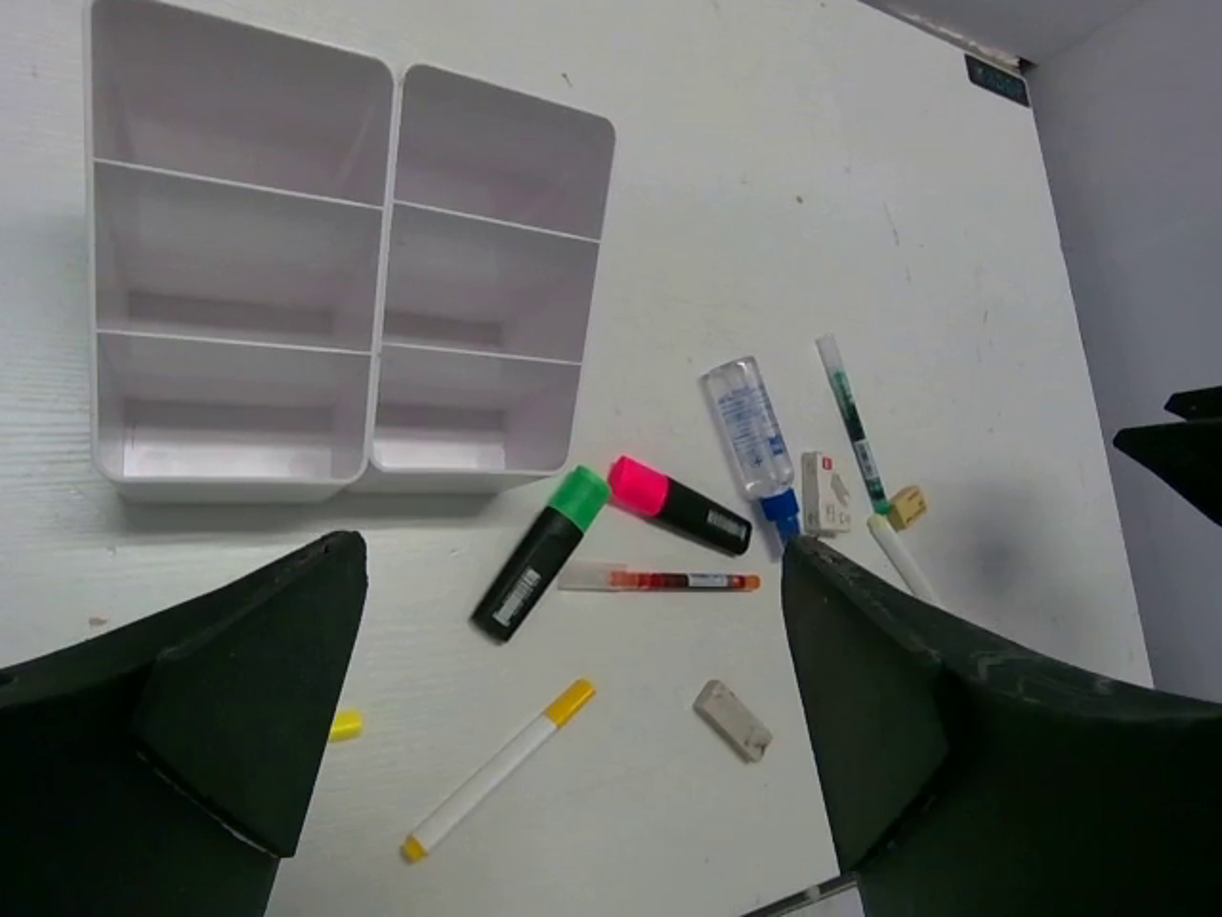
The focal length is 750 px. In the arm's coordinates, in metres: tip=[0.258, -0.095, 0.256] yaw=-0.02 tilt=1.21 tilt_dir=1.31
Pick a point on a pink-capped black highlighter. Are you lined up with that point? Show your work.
Pink-capped black highlighter: pixel (642, 488)
Going straight down, the gripper lands at: (316, 611)
Gap right in the picture ≈ 0.172 m
Gap up in the picture ≈ 0.075 m
Picture right, in the arm's axes = (cos(yaw), sin(yaw)) = (cos(-0.02), sin(-0.02)) = (1.000, -0.020)
Picture up, in the arm's axes = (-sin(yaw), cos(yaw)) = (0.020, 1.000)
Move = gap right × picture right + gap up × picture up = 0.172 × (1.000, -0.020) + 0.075 × (0.020, 1.000) = (0.173, 0.072) m
Goal = tip + move = (0.258, -0.095) + (0.173, 0.072) = (0.431, -0.023) m
Length of the move = √(0.173² + 0.072²) = 0.187 m
Lined up (within 0.02 m)? 0.187 ≥ 0.02, so no
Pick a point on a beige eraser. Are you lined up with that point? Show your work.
Beige eraser: pixel (718, 707)
Going straight down, the gripper lands at: (316, 611)
Gap right in the picture ≈ 0.231 m
Gap up in the picture ≈ -0.050 m
Picture right, in the arm's axes = (cos(yaw), sin(yaw)) = (cos(-0.02), sin(-0.02)) = (1.000, -0.020)
Picture up, in the arm's axes = (-sin(yaw), cos(yaw)) = (0.020, 1.000)
Move = gap right × picture right + gap up × picture up = 0.231 × (1.000, -0.020) + (-0.050) × (0.020, 1.000) = (0.230, -0.055) m
Goal = tip + move = (0.258, -0.095) + (0.230, -0.055) = (0.488, -0.150) m
Length of the move = √(0.230² + (-0.055)²) = 0.236 m
Lined up (within 0.02 m)? 0.236 ≥ 0.02, so no
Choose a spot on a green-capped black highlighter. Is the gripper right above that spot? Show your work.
Green-capped black highlighter: pixel (583, 491)
Going straight down, the gripper lands at: (316, 611)
Gap right in the picture ≈ 0.132 m
Gap up in the picture ≈ 0.069 m
Picture right, in the arm's axes = (cos(yaw), sin(yaw)) = (cos(-0.02), sin(-0.02)) = (1.000, -0.020)
Picture up, in the arm's axes = (-sin(yaw), cos(yaw)) = (0.020, 1.000)
Move = gap right × picture right + gap up × picture up = 0.132 × (1.000, -0.020) + 0.069 × (0.020, 1.000) = (0.133, 0.066) m
Goal = tip + move = (0.258, -0.095) + (0.133, 0.066) = (0.391, -0.029) m
Length of the move = √(0.133² + 0.066²) = 0.148 m
Lined up (within 0.02 m)? 0.148 ≥ 0.02, so no
